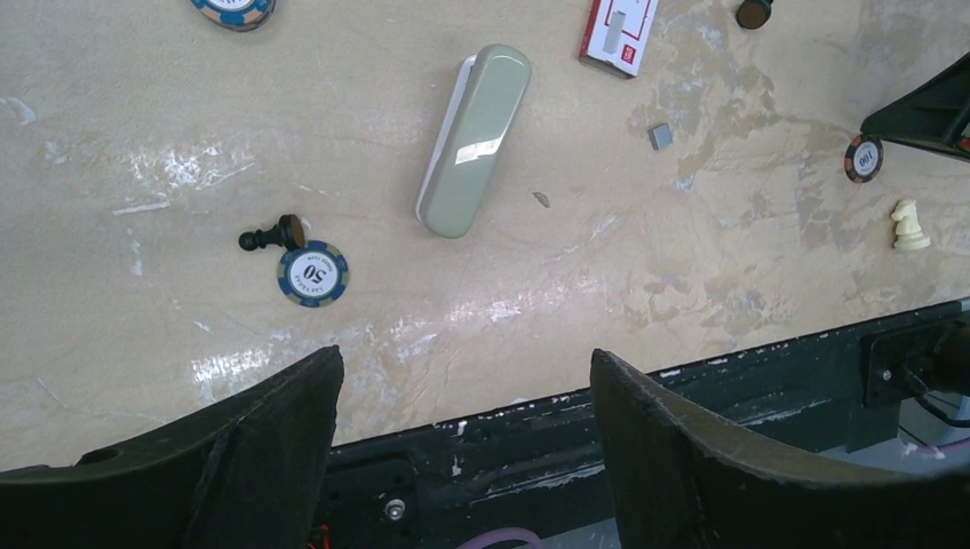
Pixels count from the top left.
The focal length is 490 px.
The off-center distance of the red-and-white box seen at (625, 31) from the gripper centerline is 9.2 centimetres to the right.
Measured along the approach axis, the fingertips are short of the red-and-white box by 23.8 centimetres.
